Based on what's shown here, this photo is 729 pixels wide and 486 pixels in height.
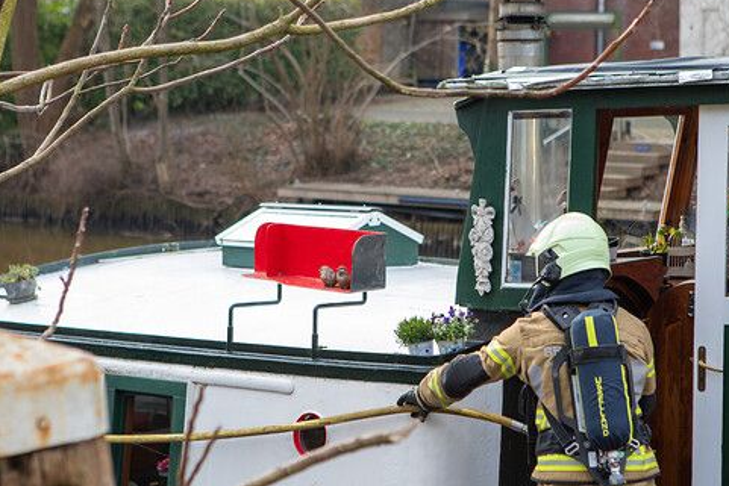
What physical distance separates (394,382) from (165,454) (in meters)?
2.40

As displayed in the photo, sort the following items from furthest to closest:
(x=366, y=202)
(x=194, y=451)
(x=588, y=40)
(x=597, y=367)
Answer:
(x=588, y=40), (x=366, y=202), (x=194, y=451), (x=597, y=367)

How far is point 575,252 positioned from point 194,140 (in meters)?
44.8

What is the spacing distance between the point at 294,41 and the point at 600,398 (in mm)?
40126

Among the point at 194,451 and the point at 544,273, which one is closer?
the point at 544,273

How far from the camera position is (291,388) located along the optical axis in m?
10.5

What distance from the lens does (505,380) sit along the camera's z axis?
1046cm

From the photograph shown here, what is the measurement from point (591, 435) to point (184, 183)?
133ft

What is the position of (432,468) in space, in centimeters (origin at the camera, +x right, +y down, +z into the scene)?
(24, 81, 1013)

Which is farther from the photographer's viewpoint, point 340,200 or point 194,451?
point 340,200

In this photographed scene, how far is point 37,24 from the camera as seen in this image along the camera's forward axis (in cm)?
5215

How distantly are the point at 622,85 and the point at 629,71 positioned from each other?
0.55ft

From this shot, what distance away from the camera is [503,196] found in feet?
34.7

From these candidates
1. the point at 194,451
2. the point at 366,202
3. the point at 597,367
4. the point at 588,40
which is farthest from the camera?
the point at 588,40

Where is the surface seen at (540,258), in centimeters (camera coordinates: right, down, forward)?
(60, 5, 959)

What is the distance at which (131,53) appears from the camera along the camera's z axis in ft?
20.4

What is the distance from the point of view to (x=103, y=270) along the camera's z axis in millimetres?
15035

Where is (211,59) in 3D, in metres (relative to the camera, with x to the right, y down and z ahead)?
(-3.02, -3.62, 56.05)

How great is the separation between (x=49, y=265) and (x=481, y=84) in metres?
5.42

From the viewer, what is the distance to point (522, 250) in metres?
10.6

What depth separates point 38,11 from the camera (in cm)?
5699

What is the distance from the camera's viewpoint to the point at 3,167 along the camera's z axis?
2157 inches

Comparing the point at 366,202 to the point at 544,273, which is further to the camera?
the point at 366,202
